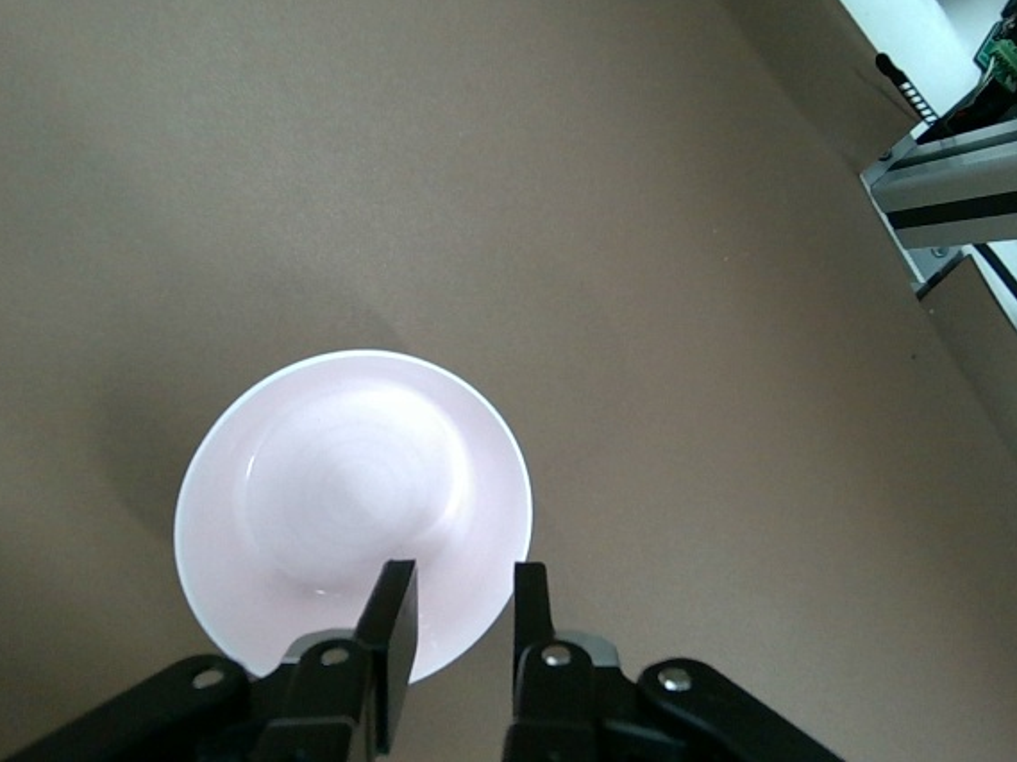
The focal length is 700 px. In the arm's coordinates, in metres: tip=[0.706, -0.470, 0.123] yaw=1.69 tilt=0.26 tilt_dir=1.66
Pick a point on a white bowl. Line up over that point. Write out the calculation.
White bowl: pixel (361, 458)
Where the gripper would land: (404, 466)
Error right in the image ≈ -0.018 m
Error up in the image ≈ 0.005 m
Image right, in the arm's axes = (cos(yaw), sin(yaw)) = (cos(1.69), sin(1.69)) = (-0.119, 0.993)
Image up, in the arm's axes = (-sin(yaw), cos(yaw)) = (-0.993, -0.119)
Move = error right × image right + error up × image up = -0.018 × (-0.119, 0.993) + 0.005 × (-0.993, -0.119) = (-0.003, -0.018) m
Target = tip + move = (0.706, -0.470) + (-0.003, -0.018) = (0.703, -0.488) m
Distance to move = √((-0.003)² + (-0.018)²) = 0.018 m
Lined up before moving (within 0.02 m)? 0.018 < 0.02, so yes
